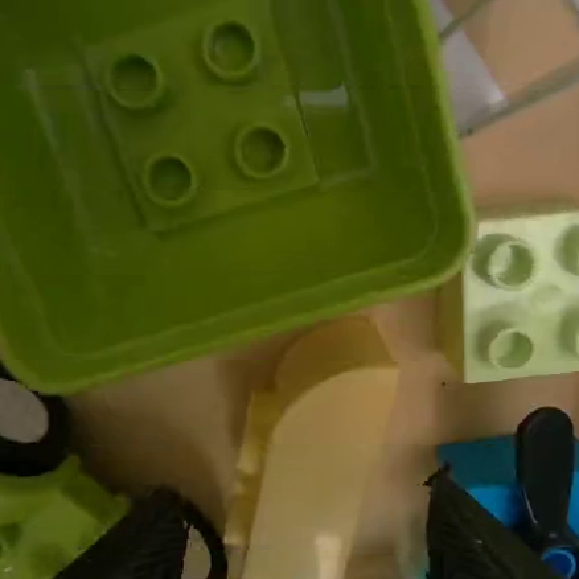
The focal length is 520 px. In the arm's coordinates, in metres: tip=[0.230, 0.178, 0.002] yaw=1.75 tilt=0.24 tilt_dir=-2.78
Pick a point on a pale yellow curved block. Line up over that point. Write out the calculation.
Pale yellow curved block: pixel (321, 477)
Spot straight below the gripper: (306, 509)
Error right in the image ~ 0.003 m
Error up in the image ~ 0.007 m
Image right, in the arm's axes = (cos(yaw), sin(yaw)) = (cos(1.75), sin(1.75)) = (-0.178, 0.984)
Image up, in the arm's axes = (-sin(yaw), cos(yaw)) = (-0.984, -0.178)
Move = error right * image right + error up * image up = 0.003 * (-0.178, 0.984) + 0.007 * (-0.984, -0.178) = (-0.007, 0.002) m
New position = tip + move = (0.230, 0.178) + (-0.007, 0.002) = (0.223, 0.180) m
Length of the move = sqrt((-0.007)**2 + 0.002**2) = 0.007 m
Lined up before the move (within 0.02 m)? 0.007 < 0.02, so yes
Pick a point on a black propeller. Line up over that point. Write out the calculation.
Black propeller: pixel (549, 502)
Spot straight below the gripper: (306, 509)
Error right in the image ~ 0.048 m
Error up in the image ~ -0.004 m
Image right, in the arm's axes = (cos(yaw), sin(yaw)) = (cos(1.75), sin(1.75)) = (-0.178, 0.984)
Image up, in the arm's axes = (-sin(yaw), cos(yaw)) = (-0.984, -0.178)
Move = error right * image right + error up * image up = 0.048 * (-0.178, 0.984) + (-0.004) * (-0.984, -0.178) = (-0.005, 0.048) m
New position = tip + move = (0.230, 0.178) + (-0.005, 0.048) = (0.225, 0.226) m
Length of the move = sqrt((-0.005)**2 + 0.048**2) = 0.048 m
Lined up before the move (within 0.02 m)? 0.048 >= 0.02, so no
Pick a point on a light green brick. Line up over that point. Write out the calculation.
Light green brick: pixel (549, 291)
Spot straight below the gripper: (306, 509)
Error right in the image ~ 0.046 m
Error up in the image ~ 0.038 m
Image right, in the arm's axes = (cos(yaw), sin(yaw)) = (cos(1.75), sin(1.75)) = (-0.178, 0.984)
Image up, in the arm's axes = (-sin(yaw), cos(yaw)) = (-0.984, -0.178)
Move = error right * image right + error up * image up = 0.046 * (-0.178, 0.984) + 0.038 * (-0.984, -0.178) = (-0.046, 0.038) m
New position = tip + move = (0.230, 0.178) + (-0.046, 0.038) = (0.184, 0.216) m
Length of the move = sqrt((-0.046)**2 + 0.038**2) = 0.060 m
Lined up before the move (within 0.02 m)? 0.060 >= 0.02, so no
